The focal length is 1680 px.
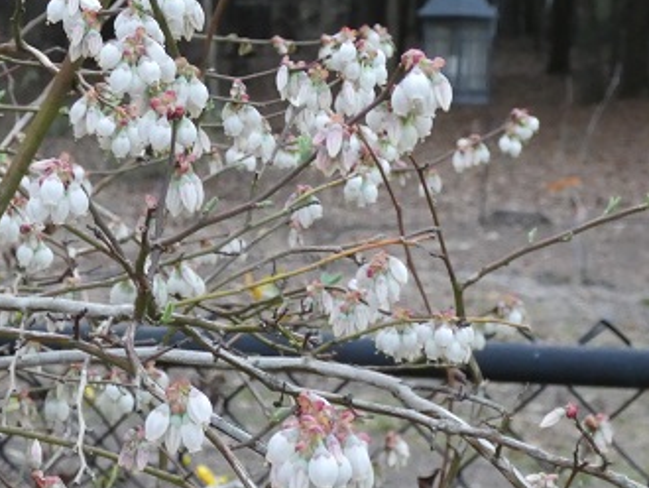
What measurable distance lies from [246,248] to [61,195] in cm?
48

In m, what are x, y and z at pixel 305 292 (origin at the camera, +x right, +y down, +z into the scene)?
(-0.02, 0.04, 1.55)

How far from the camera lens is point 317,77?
155cm

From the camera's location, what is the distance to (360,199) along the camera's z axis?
1.64 m

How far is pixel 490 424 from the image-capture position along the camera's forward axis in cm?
144

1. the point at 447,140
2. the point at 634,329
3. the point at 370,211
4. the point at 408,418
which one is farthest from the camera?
the point at 447,140

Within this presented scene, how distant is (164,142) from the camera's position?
4.24 ft

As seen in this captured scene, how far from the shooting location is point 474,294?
6.98 meters

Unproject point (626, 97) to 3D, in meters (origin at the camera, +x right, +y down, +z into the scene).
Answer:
(3.01, -1.46, 16.84)

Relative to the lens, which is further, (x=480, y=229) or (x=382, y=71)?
(x=480, y=229)

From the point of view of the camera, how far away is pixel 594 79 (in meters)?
16.7

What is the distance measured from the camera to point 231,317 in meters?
1.56

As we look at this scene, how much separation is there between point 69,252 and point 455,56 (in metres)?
9.37

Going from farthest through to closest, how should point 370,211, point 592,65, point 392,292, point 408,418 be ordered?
point 592,65, point 370,211, point 392,292, point 408,418

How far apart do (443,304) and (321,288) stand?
5109mm

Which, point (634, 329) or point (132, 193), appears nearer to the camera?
point (634, 329)

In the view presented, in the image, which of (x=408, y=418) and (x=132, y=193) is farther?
(x=132, y=193)

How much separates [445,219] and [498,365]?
845cm

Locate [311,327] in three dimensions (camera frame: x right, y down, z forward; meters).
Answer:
(-0.01, 0.08, 1.57)

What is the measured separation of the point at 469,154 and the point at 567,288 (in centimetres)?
574

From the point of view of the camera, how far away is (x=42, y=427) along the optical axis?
6.76ft

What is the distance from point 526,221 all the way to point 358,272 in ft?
28.0

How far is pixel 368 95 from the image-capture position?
149 cm
